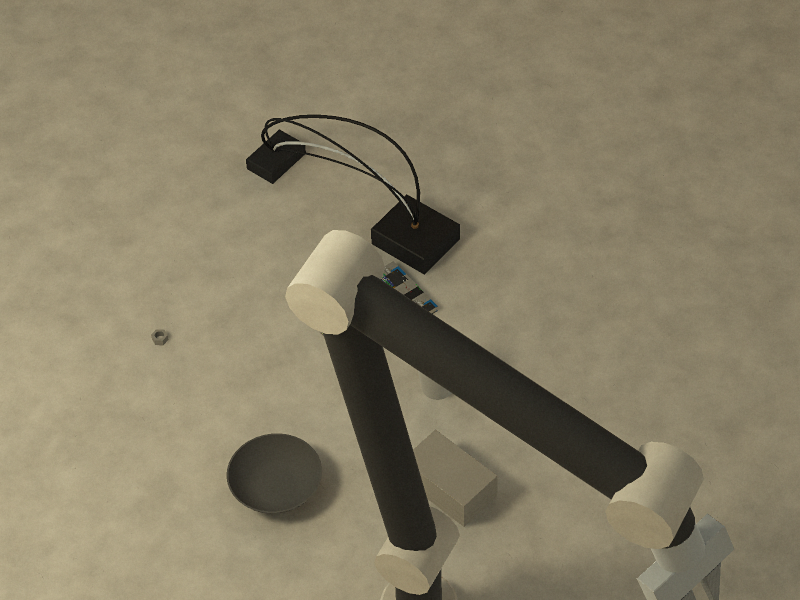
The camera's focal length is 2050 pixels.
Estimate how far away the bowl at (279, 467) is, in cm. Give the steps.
True span ≈ 14.9 cm
Edges: (243, 504), (304, 442)
Span in the image = √((304 - 243)² + (504 - 442)²) = 87 px
Distance = focal length × true span / span in the image = 2050 × 14.9 / 87 = 351.1 cm
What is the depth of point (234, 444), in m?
3.519
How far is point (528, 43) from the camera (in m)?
4.121
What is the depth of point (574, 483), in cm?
345.2
